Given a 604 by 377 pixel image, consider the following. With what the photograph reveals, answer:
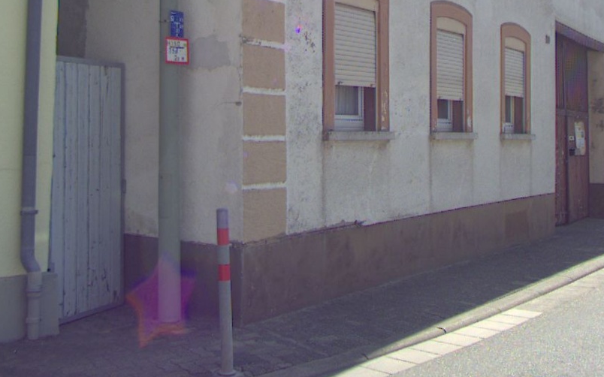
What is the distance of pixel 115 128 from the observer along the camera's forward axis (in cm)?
620

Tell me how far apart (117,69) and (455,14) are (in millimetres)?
4512

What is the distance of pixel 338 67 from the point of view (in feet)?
22.6

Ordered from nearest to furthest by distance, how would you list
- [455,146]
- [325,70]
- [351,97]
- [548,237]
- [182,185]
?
1. [182,185]
2. [325,70]
3. [351,97]
4. [455,146]
5. [548,237]

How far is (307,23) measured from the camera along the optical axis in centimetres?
638

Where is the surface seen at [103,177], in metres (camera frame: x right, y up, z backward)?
(-1.66, 0.09, -6.13)

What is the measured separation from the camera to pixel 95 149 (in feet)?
19.8

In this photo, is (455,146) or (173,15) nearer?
(173,15)

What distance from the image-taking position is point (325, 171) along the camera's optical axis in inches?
264

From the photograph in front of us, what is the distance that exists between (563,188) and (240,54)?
9.30 m

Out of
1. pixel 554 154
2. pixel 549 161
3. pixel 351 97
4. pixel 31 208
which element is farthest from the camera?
pixel 554 154

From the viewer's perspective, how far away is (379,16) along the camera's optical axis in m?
7.39

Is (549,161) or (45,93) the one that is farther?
(549,161)

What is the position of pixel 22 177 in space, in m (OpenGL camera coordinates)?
(-2.03, 0.07, -5.27)

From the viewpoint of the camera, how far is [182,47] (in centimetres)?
582

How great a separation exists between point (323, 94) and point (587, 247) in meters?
4.73

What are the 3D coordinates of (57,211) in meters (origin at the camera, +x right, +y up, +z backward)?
(-1.90, -0.17, -5.70)

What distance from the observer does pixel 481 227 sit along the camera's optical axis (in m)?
9.81

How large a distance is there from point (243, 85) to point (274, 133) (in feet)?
1.67

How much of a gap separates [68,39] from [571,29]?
31.9 feet

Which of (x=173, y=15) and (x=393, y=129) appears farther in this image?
(x=393, y=129)

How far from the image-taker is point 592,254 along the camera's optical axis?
30.3 feet

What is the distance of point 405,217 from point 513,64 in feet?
12.3
